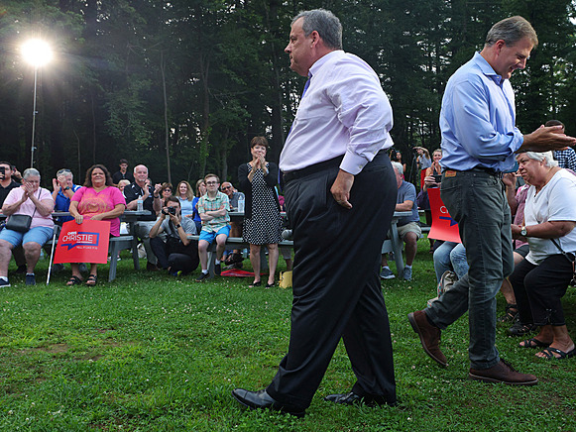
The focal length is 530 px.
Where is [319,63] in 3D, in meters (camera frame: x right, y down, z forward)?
(0.15, -0.71, 2.49)

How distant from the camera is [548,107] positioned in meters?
30.2

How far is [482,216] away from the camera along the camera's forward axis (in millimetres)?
2831

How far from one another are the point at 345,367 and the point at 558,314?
60.2 inches

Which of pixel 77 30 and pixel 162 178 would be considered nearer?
pixel 77 30

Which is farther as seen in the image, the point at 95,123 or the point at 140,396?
the point at 95,123

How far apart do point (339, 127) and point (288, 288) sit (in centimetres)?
462

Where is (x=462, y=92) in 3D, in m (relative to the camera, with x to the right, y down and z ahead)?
(0.96, -0.68, 2.92)

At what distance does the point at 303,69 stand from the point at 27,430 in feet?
6.81

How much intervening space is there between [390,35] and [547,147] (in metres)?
32.0

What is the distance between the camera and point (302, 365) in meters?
2.32

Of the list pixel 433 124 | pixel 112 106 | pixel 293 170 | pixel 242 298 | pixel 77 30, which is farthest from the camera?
pixel 433 124

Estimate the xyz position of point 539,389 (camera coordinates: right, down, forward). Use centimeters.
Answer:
(137, 95, 288)

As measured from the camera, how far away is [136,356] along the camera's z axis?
3583 mm

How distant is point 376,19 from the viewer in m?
33.0

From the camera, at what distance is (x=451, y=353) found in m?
3.56

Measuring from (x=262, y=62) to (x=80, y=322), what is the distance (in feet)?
83.3

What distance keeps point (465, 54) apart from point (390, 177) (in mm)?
31928

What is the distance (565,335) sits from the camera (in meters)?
3.56

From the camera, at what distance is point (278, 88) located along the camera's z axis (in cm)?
2893

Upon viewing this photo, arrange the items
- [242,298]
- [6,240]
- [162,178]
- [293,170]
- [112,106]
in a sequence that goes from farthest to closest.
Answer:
1. [162,178]
2. [112,106]
3. [6,240]
4. [242,298]
5. [293,170]

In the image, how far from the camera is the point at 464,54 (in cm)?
3138

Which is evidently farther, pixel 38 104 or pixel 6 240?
pixel 38 104
